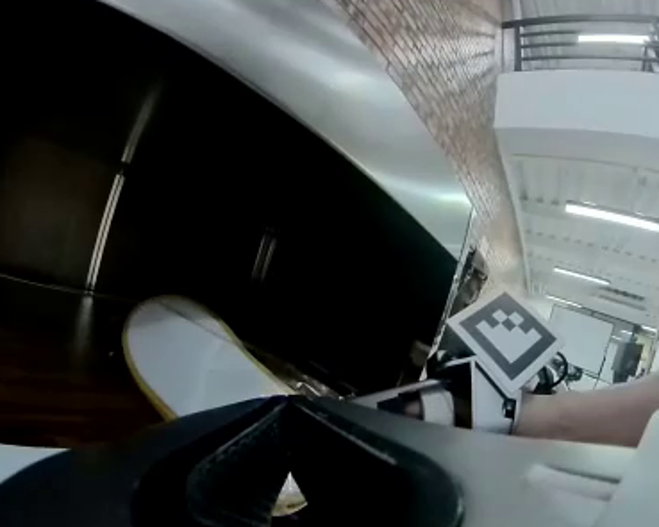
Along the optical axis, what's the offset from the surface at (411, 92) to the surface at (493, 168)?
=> 3.8 ft
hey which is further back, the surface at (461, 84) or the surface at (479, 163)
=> The surface at (479, 163)
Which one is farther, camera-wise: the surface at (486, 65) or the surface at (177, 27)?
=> The surface at (486, 65)
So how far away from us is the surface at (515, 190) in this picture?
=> 9.7 ft
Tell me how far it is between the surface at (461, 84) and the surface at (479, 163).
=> 2.1 ft
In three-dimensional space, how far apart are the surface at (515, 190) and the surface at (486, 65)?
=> 5.3 ft
